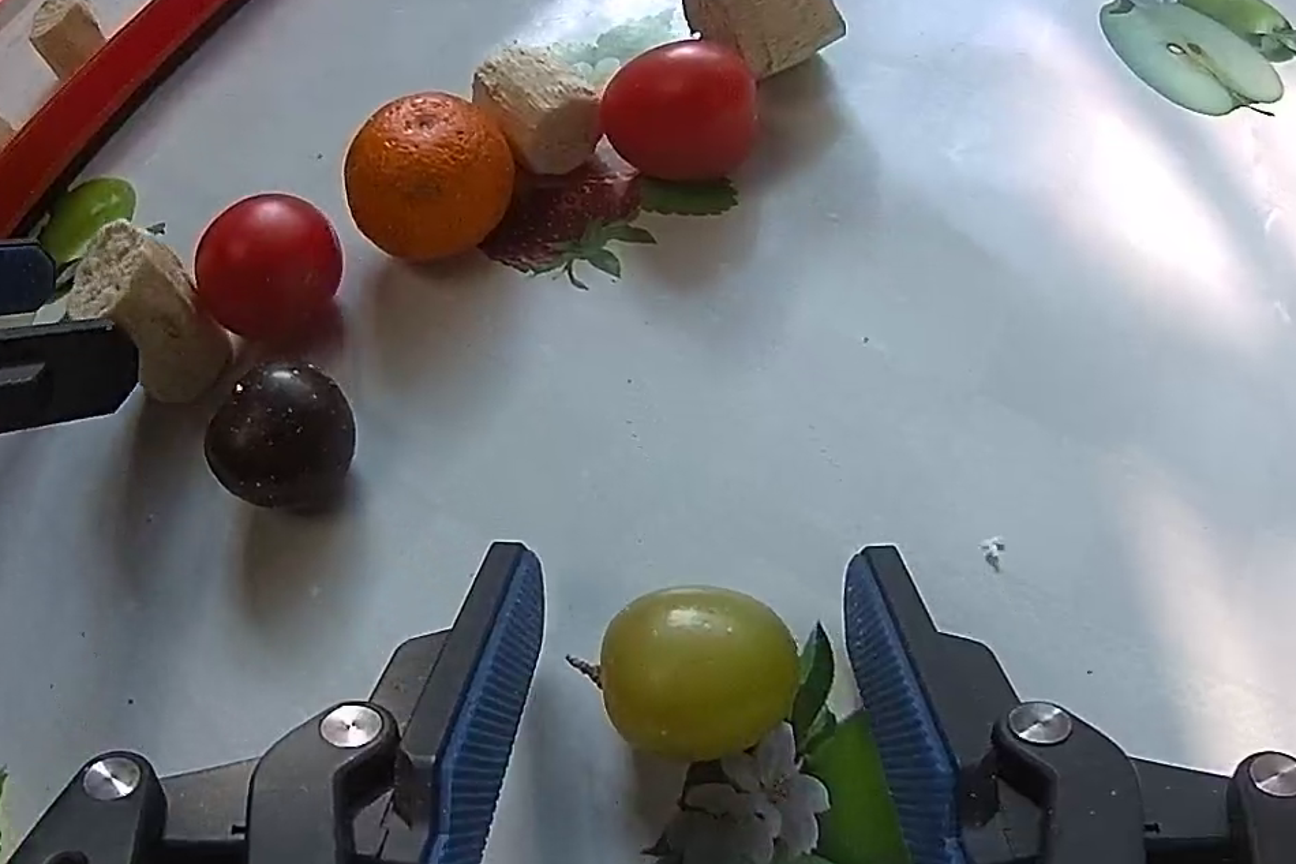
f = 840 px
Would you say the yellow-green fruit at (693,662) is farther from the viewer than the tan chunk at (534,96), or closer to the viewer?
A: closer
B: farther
A
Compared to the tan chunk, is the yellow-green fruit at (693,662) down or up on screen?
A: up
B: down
B
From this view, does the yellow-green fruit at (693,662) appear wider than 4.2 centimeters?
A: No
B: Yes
A
